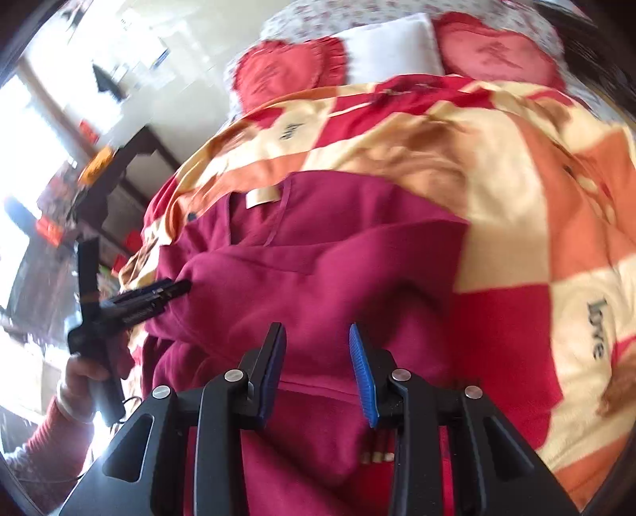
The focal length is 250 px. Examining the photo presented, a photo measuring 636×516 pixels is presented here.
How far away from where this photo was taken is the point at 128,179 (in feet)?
5.671

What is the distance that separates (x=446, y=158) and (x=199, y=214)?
356mm

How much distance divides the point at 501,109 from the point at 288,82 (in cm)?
58.0

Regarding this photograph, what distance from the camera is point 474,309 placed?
0.156 metres

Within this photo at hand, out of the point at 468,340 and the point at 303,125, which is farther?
the point at 303,125

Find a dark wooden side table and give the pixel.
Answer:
(107, 181)

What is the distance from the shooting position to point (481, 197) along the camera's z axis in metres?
0.172

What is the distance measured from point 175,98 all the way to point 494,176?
1700 mm

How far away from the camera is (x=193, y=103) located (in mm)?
1116

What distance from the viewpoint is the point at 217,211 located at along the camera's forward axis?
1.060ft

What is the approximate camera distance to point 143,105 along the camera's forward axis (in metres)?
1.081

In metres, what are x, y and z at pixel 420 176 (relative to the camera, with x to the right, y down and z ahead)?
(0.090, -0.080, 0.195)

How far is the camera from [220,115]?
3.947 feet

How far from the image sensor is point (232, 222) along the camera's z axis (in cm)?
30.5

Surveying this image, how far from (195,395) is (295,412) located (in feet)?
0.427

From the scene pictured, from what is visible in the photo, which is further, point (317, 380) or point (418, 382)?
point (317, 380)

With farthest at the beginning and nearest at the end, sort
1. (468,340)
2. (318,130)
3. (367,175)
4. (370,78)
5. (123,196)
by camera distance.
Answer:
(123,196)
(370,78)
(318,130)
(367,175)
(468,340)

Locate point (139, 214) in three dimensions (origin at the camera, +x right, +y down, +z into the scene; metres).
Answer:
(-1.842, -0.539, 1.978)
